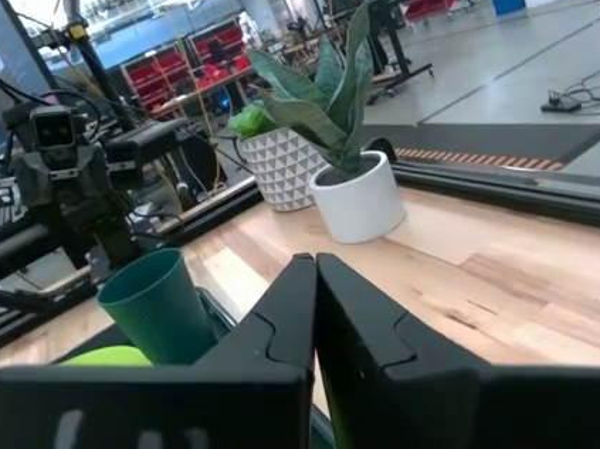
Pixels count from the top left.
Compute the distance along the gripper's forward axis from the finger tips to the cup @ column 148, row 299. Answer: roughly 203 millimetres
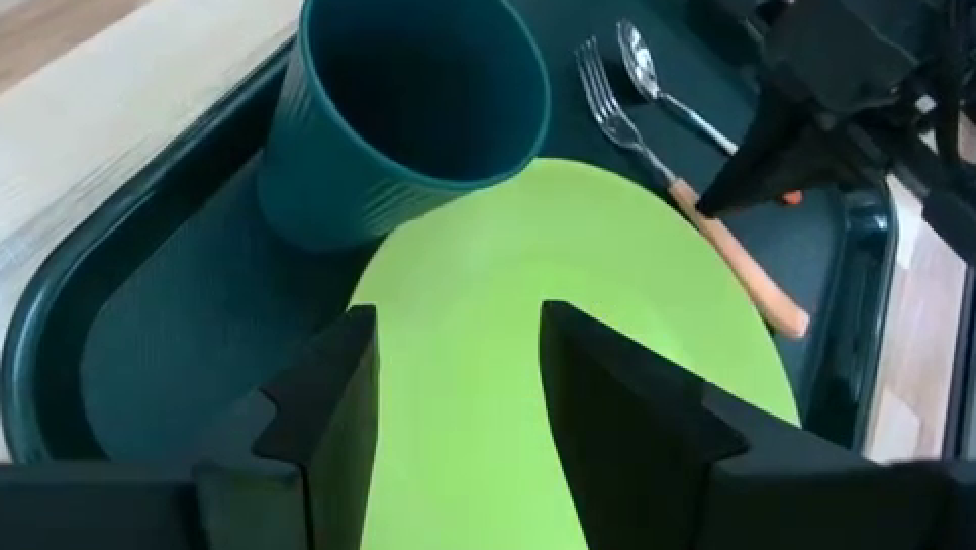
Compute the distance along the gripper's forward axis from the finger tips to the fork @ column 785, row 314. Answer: roughly 231 millimetres
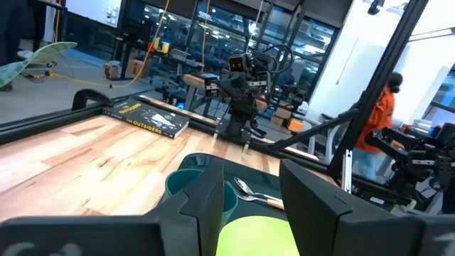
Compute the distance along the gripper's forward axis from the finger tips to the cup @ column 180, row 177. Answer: roughly 143 millimetres
